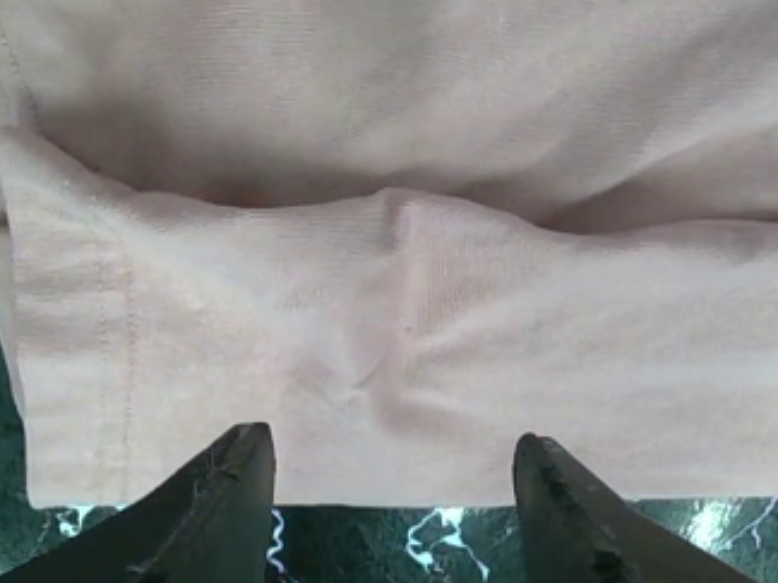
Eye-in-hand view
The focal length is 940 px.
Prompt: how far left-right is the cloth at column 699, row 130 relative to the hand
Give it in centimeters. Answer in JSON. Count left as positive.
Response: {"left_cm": -6.6}

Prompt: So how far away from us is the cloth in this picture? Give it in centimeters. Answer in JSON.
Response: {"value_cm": 20.5}

